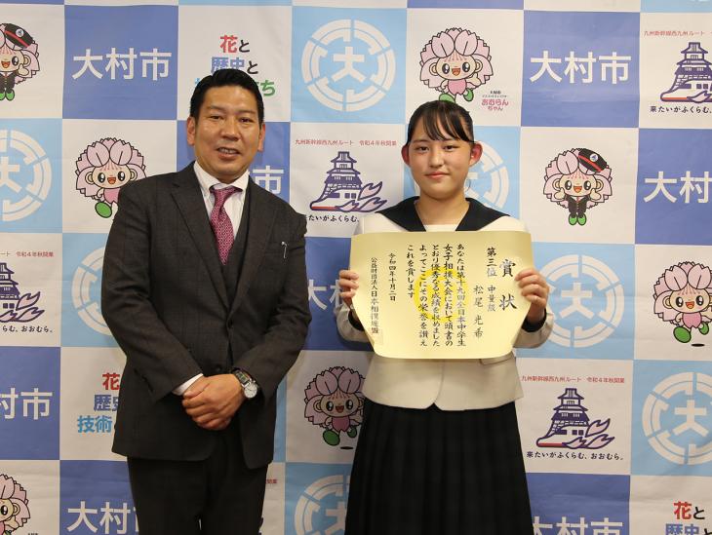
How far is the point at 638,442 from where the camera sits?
2143 millimetres

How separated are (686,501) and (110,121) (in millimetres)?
2460

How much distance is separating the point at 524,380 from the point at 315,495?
2.83 ft

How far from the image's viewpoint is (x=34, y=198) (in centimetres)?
215

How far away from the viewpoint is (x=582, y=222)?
2.14 meters

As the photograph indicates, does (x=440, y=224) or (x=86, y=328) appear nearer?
(x=440, y=224)

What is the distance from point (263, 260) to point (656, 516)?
1.69 metres

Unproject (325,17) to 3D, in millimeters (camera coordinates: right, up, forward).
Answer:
(-109, 891, 2135)

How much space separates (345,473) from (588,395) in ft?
3.01

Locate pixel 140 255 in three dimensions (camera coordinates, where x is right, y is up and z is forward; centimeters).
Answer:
(-56, 3, 157)

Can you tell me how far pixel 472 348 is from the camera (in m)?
1.63

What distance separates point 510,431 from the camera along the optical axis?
1.69 metres

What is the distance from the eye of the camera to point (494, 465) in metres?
1.67

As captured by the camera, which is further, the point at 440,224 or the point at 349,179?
the point at 349,179

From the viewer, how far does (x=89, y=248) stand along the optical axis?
7.07ft

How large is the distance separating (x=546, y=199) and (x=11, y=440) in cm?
211

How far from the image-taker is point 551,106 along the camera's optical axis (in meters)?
2.14

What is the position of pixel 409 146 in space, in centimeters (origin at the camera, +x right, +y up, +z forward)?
(16, 36, 180)

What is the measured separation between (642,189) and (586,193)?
198mm

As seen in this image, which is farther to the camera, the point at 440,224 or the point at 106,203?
the point at 106,203

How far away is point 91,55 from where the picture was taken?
2.14 metres
